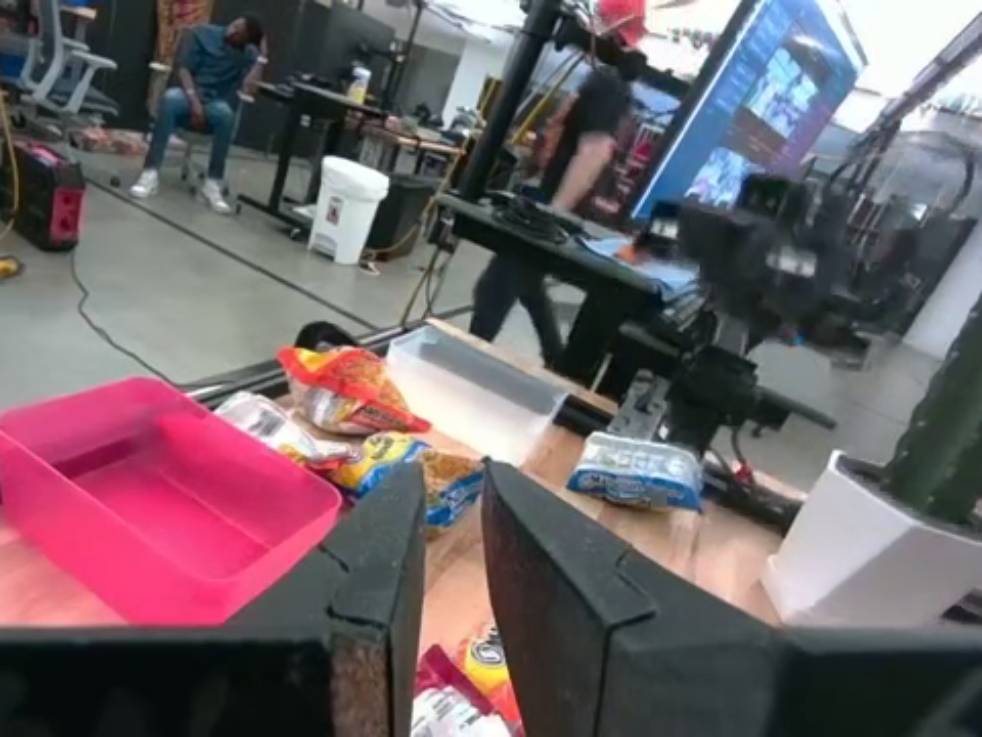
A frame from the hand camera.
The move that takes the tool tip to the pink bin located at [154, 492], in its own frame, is 18.3 cm to the left, 18.5 cm down and 31.9 cm forward.
